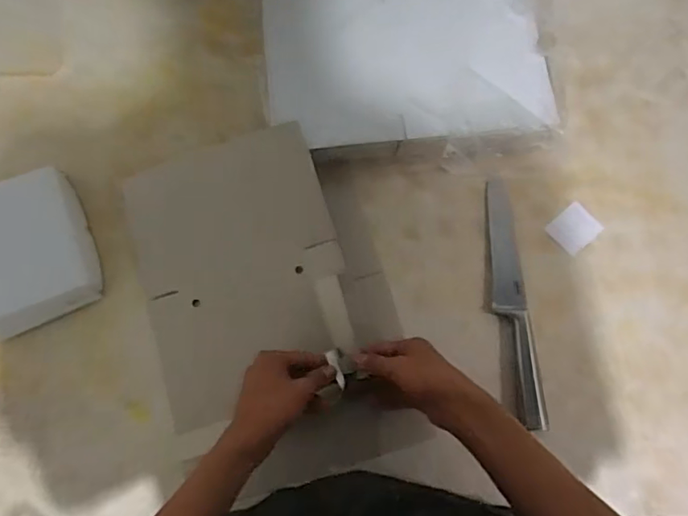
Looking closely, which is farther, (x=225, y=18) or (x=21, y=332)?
(x=225, y=18)

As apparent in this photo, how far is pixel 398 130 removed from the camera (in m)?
0.675

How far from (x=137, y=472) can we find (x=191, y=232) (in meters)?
0.274

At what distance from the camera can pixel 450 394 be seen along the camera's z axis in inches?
21.29

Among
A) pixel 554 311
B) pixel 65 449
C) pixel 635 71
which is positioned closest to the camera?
pixel 65 449

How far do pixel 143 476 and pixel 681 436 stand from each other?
0.596 meters

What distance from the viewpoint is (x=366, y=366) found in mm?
590

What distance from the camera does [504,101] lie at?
0.684 m

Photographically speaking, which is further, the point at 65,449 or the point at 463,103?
the point at 463,103

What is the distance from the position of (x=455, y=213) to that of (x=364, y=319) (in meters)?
0.175

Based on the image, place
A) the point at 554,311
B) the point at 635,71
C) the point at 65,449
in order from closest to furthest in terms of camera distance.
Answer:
the point at 65,449
the point at 554,311
the point at 635,71

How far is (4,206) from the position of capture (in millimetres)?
600

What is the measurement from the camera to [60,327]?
0.620m

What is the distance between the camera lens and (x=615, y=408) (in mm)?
629

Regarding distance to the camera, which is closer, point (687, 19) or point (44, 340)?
point (44, 340)

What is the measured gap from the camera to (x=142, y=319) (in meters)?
0.638

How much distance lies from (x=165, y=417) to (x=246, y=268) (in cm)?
19.0

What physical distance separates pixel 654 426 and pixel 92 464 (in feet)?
2.036

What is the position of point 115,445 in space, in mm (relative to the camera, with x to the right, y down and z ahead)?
(-250, 204, 600)

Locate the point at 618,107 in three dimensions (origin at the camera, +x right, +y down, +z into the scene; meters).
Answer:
(0.364, -0.200, 0.721)

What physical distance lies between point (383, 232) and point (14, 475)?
48.1 cm

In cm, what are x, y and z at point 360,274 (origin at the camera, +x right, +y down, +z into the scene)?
(2.0, 1.9, 66.1)

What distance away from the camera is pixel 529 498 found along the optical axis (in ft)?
1.524
